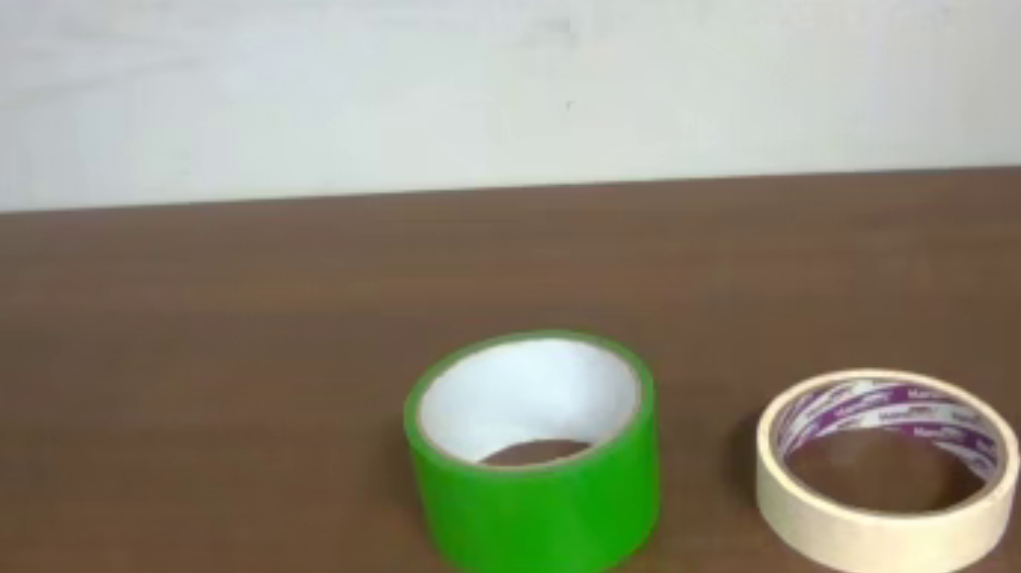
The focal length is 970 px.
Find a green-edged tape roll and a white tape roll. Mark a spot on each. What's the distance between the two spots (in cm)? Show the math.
Green-edged tape roll: at (541, 524), depth ≈ 32.2 cm
White tape roll: at (871, 541), depth ≈ 31.9 cm
Offset in the image plane ≈ 10.9 cm
Depth offset = 32.2 - 31.9 = 0.3 cm
Total distance = √(offset in the image plane² + depth offset²) = √(10.9² + 0.3²) = 10.9 cm
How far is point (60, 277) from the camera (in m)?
0.589
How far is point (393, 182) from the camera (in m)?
0.642
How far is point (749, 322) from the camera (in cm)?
47.0
